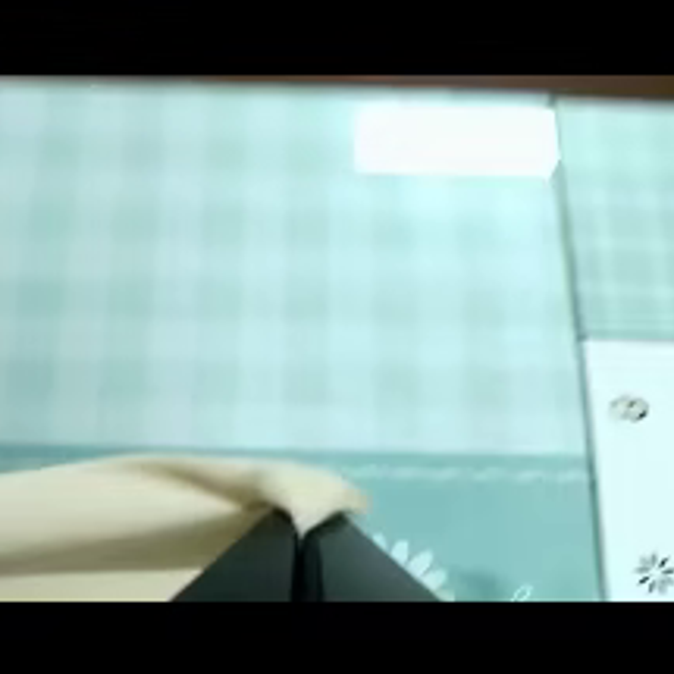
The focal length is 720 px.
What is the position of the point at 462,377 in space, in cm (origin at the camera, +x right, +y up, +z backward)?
(11.1, -3.6, -64.3)

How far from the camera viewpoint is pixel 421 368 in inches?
25.27

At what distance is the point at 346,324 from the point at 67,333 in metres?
0.248

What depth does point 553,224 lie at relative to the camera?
2.304 feet

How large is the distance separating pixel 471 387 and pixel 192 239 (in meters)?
0.287

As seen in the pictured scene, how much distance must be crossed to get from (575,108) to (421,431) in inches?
14.55

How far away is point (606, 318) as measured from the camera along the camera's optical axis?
2.217 feet

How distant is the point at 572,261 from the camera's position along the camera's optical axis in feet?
2.268

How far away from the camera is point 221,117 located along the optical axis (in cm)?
71.4

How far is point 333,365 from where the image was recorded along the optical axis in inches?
25.01

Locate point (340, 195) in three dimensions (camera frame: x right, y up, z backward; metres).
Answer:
(0.003, 0.134, -0.696)

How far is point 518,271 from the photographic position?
2.243ft

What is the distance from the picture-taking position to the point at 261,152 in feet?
2.312

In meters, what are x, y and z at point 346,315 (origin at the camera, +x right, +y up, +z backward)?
(0.008, 0.020, -0.653)

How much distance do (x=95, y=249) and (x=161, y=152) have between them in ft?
0.387

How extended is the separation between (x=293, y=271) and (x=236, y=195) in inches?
3.70

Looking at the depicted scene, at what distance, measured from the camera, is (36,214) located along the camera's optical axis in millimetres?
659

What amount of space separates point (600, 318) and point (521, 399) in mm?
111
